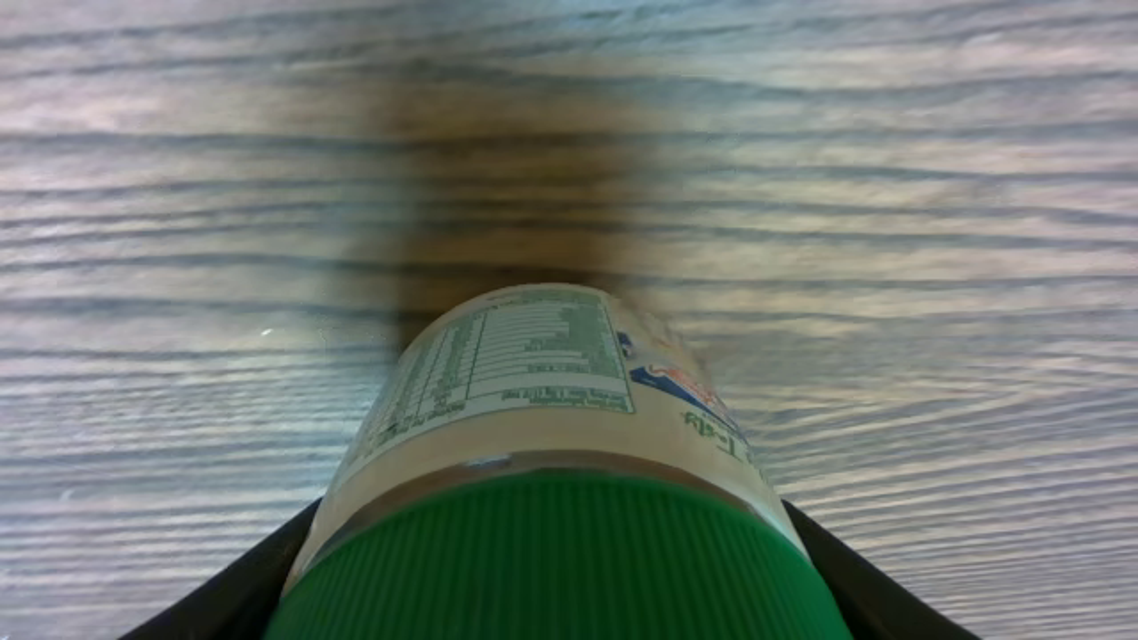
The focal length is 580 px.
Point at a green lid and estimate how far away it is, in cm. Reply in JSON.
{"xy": [543, 553], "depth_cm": 5.5}
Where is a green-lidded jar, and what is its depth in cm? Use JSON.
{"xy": [552, 507], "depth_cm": 5.9}
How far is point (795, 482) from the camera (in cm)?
13.3
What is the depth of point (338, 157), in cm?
10.2
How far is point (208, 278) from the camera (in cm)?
10.9
